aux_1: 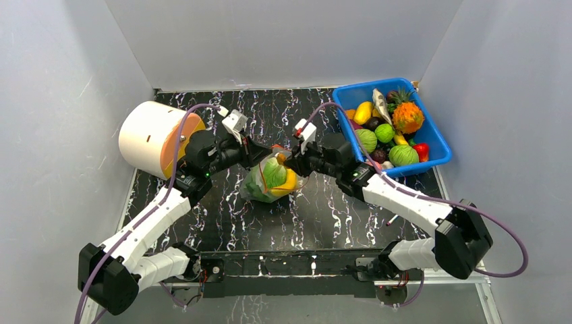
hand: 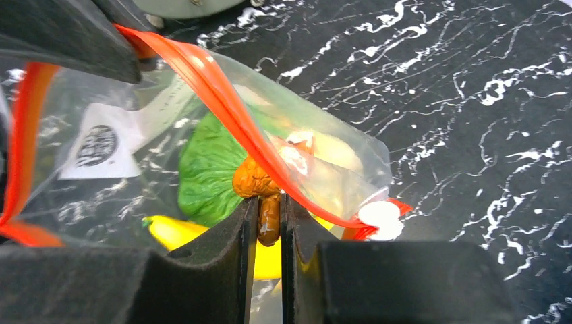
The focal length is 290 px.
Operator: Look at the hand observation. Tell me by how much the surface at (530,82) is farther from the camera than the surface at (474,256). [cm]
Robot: Subtracting the depth of the surface at (474,256) from that of the surface at (530,82) gives 32cm.
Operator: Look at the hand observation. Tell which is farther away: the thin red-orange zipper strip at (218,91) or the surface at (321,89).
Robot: Between the thin red-orange zipper strip at (218,91) and the surface at (321,89), the greater distance from the camera belongs to the surface at (321,89).
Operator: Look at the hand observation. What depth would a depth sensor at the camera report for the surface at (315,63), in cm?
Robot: The surface at (315,63) appears at a camera distance of 40cm.
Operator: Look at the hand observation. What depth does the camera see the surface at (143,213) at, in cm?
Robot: The surface at (143,213) sits 36cm from the camera.
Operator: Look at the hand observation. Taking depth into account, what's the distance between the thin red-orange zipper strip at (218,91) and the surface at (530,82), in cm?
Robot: In the real scene, the thin red-orange zipper strip at (218,91) and the surface at (530,82) are separated by 43cm, point to point.
